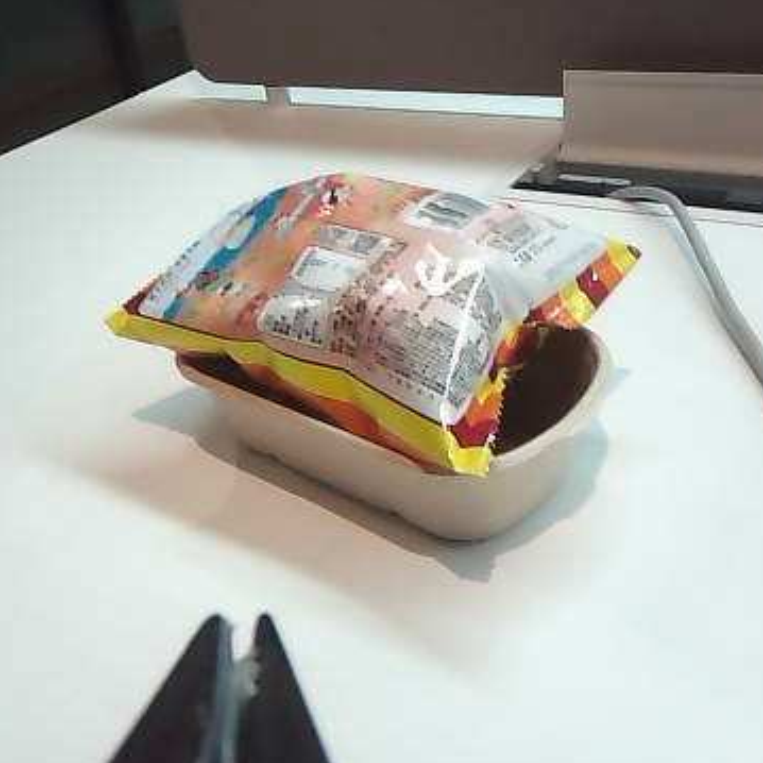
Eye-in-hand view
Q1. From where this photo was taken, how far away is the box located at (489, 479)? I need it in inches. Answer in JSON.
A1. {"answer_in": 13.0}

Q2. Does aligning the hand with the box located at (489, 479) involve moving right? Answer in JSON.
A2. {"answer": true}

